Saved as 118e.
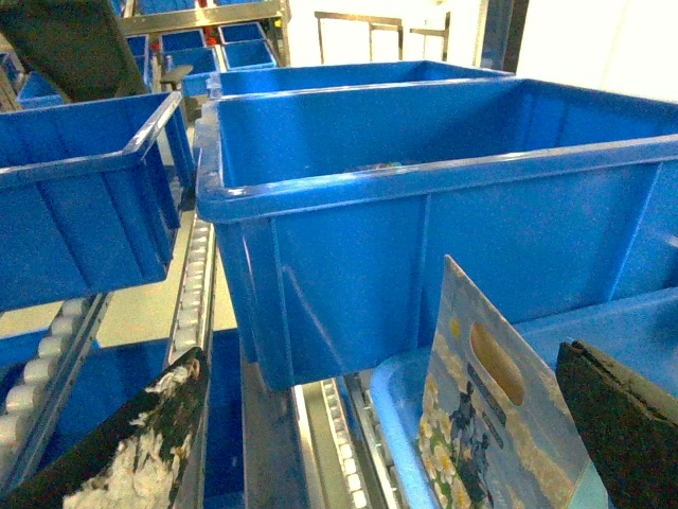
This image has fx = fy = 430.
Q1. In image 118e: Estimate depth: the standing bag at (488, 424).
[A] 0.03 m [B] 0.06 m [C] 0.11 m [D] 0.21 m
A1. D

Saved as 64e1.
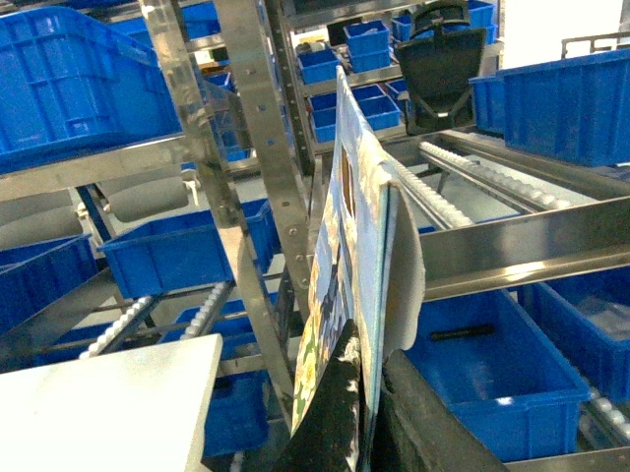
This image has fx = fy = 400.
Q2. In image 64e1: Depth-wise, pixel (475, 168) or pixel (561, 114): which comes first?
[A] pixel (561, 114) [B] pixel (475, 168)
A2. A

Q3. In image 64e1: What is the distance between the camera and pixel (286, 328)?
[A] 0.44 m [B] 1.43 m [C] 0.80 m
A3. C

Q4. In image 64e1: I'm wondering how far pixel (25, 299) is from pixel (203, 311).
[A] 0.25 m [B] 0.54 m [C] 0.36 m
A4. B

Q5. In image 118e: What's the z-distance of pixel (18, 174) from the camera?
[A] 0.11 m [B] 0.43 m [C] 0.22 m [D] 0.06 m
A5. B

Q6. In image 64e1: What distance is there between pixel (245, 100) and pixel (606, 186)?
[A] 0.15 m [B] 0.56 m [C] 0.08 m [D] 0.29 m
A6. B

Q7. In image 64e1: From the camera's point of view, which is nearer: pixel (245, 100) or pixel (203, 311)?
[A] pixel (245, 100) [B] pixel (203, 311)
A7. A

